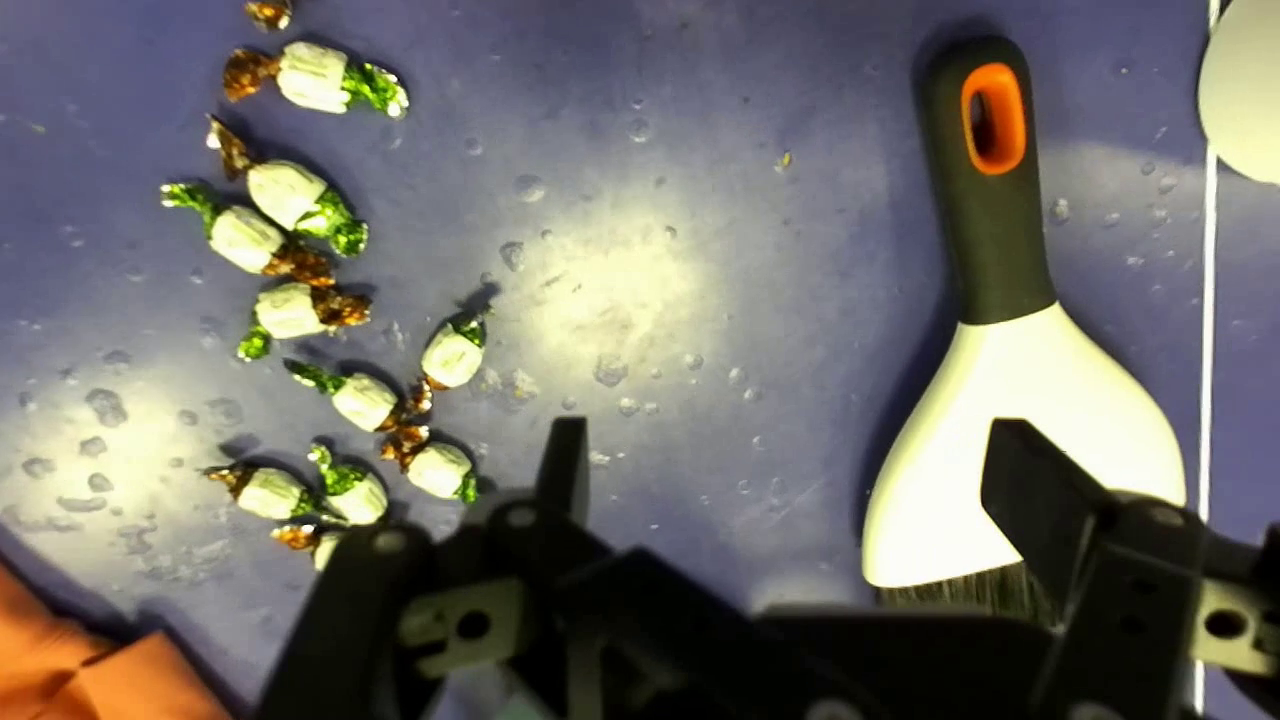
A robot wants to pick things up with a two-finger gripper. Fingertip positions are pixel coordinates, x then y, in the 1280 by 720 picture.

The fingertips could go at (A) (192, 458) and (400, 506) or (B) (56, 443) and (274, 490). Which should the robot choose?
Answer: A

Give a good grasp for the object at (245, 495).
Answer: [[192, 460], [398, 511]]

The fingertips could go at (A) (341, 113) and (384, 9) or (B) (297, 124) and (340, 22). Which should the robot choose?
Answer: B

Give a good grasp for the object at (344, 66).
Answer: [[329, 142], [348, 19]]

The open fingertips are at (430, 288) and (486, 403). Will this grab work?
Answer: Yes

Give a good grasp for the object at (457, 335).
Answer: [[301, 404], [505, 351]]

